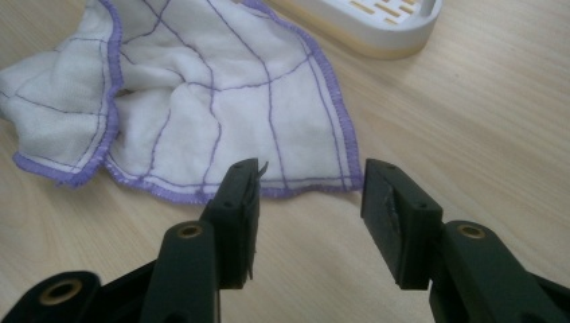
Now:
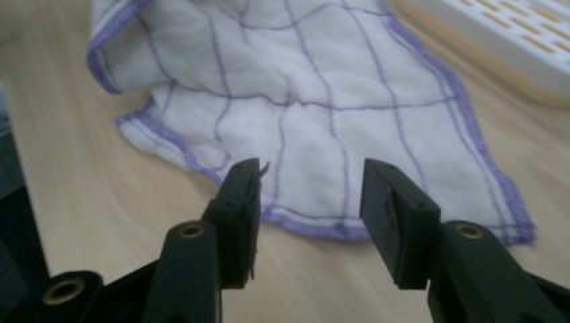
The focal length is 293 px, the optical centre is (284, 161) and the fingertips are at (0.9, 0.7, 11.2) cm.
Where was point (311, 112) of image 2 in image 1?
[192, 91]
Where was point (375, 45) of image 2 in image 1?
[236, 27]
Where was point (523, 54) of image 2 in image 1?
[350, 17]
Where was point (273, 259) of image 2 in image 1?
[133, 222]
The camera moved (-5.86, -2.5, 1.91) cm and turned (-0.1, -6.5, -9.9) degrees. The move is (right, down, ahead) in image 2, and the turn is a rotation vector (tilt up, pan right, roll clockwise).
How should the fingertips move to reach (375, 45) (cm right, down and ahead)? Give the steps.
Match in image 1: (236, 27)
Lens distortion: small
Without the rotation = (236, 27) rotated by (0.1, 6.5, 9.9) degrees = (293, 24)
Parallax in x = 293 − 375 = -82 px
Pixels from centre = 293 − 284 = 9 px
Depth = (focal length × move right − pixels from centre × move ahead) ÷ parallax = (293 × (-5.86) − 9 × 1.91) ÷ (-82) = (-1716.98 − 17.19) ÷ (-82) = -1734.17 ÷ (-82) = 21.1 cm
Right of the camera = (x − centre x) × depth ÷ focal length = (375 − 284) × 21.1 ÷ 293 = 6.6 cm
Down from the camera = (y − centre y) × depth ÷ focal length = (45 − 161) × 21.1 ÷ 293 = -8.4 cm
From the fingertips = (right, down, depth) − fingertips = (6.6, -8.4, 21.1) − (0.9, 0.7, 11.2) = (5.7, -9.1, 9.9) cm
Would the fingertips close on that exact spot? no
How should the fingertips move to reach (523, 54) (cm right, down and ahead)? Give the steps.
Match in image 1: (350, 17)
Lens distortion: small
Without the rotation = (350, 17) rotated by (0.1, 6.5, 9.9) degrees = (411, 28)
Parallax in x = 411 − 523 = -112 px
Pixels from centre = 411 − 284 = 127 px
Depth = (focal length × move right − pixels from centre × move ahead) ÷ parallax = (293 × (-5.86) − 127 × 1.91) ÷ (-112) = (-1716.98 − 242.57) ÷ (-112) = -1959.55 ÷ (-112) = 17.5 cm
Right of the camera = (x − centre x) × depth ÷ focal length = (523 − 284) × 17.5 ÷ 293 = 14.3 cm
Down from the camera = (y − centre y) × depth ÷ focal length = (54 − 161) × 17.5 ÷ 293 = -6.4 cm
From the fingertips = (right, down, depth) − fingertips = (14.3, -6.4, 17.5) − (0.9, 0.7, 11.2) = (13.4, -7.1, 6.3) cm
Would the fingertips close on that exact spot? no
